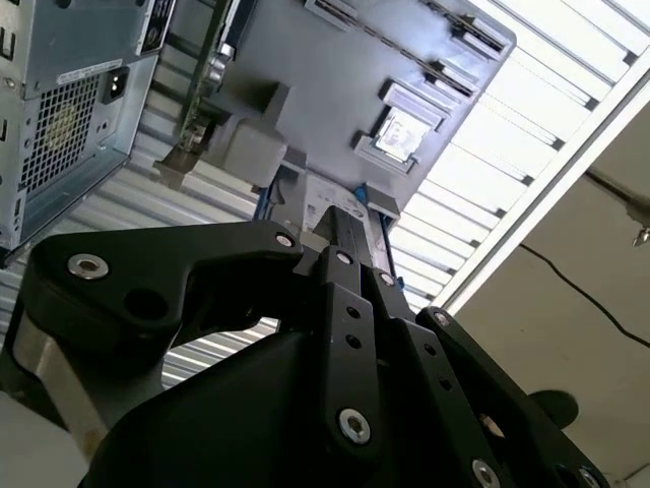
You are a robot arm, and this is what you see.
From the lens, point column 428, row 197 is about 38.5 centimetres away.
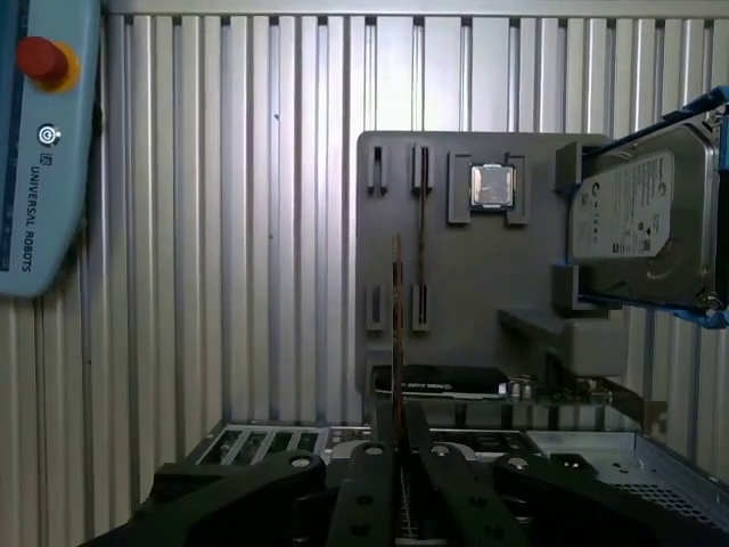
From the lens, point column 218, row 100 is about 36.7 centimetres away.
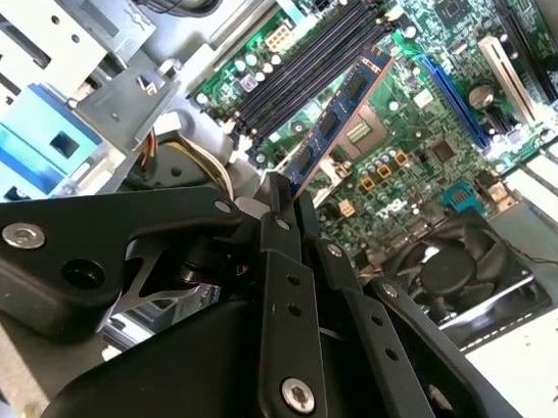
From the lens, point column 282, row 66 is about 31.9 centimetres away.
